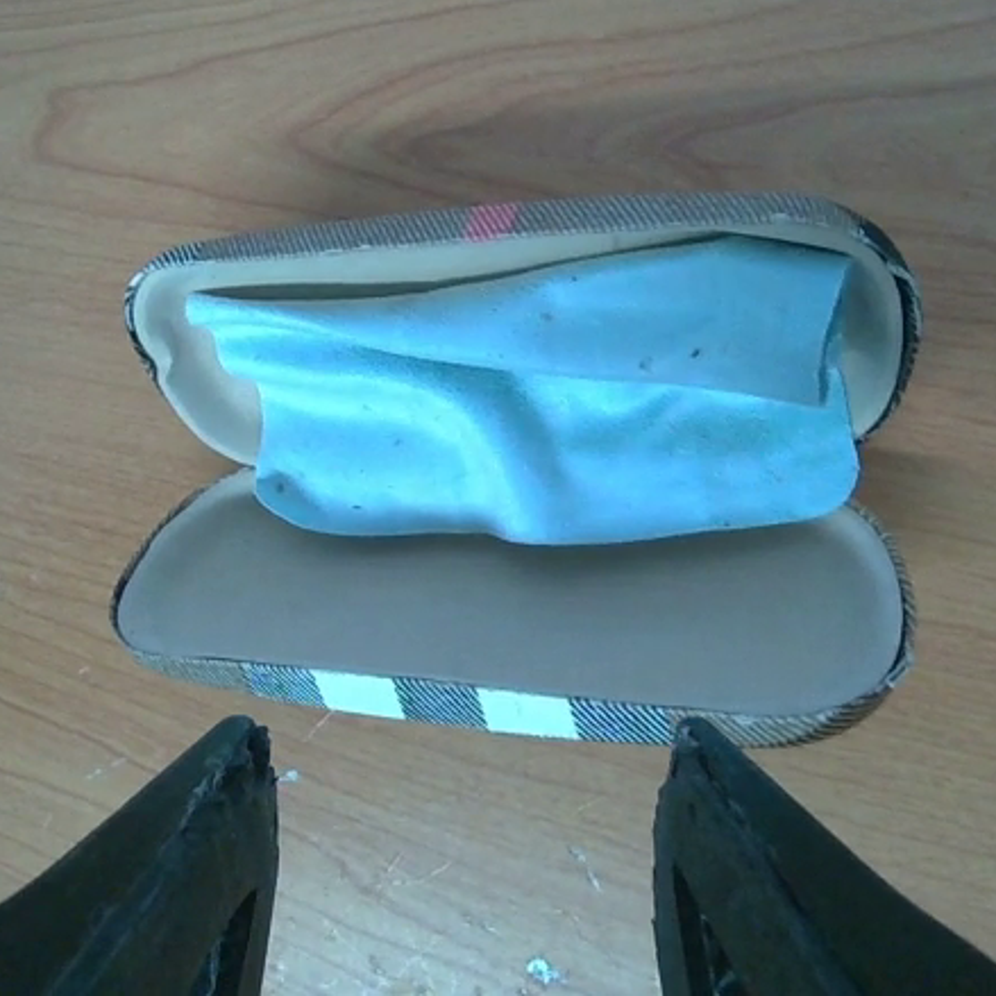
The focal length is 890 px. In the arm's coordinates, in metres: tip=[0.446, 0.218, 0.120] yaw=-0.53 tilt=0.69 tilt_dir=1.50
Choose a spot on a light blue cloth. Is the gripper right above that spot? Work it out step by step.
Light blue cloth: at (629, 395)
Where the gripper would land: (586, 680)
Gap right in the image ≈ 0.004 m
Gap up in the image ≈ 0.053 m
Image right, in the arm's axes = (cos(yaw), sin(yaw)) = (cos(-0.53), sin(-0.53)) = (0.863, -0.506)
Image up, in the arm's axes = (-sin(yaw), cos(yaw)) = (0.506, 0.863)
Move = gap right × image right + gap up × image up = 0.004 × (0.863, -0.506) + 0.053 × (0.506, 0.863) = (0.030, 0.044) m
Goal = tip + move = (0.446, 0.218) + (0.030, 0.044) = (0.476, 0.262) m
Length of the move = √(0.030² + 0.044²) = 0.053 m
Lined up (within 0.02 m)? 0.053 ≥ 0.02, so no
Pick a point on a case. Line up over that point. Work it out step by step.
Case: at (772, 634)
Where the gripper would land: (586, 680)
Gap right in the image ≈ 0.029 m
Gap up in the image ≈ 0.008 m
Image right, in the arm's axes = (cos(yaw), sin(yaw)) = (cos(-0.53), sin(-0.53)) = (0.863, -0.506)
Image up, in the arm's axes = (-sin(yaw), cos(yaw)) = (0.506, 0.863)
Move = gap right × image right + gap up × image up = 0.029 × (0.863, -0.506) + 0.008 × (0.506, 0.863) = (0.029, -0.008) m
Goal = tip + move = (0.446, 0.218) + (0.029, -0.008) = (0.475, 0.210) m
Length of the move = √(0.029² + (-0.008)²) = 0.030 m
Lined up before the move (within 0.02 m)? 0.030 ≥ 0.02, so no
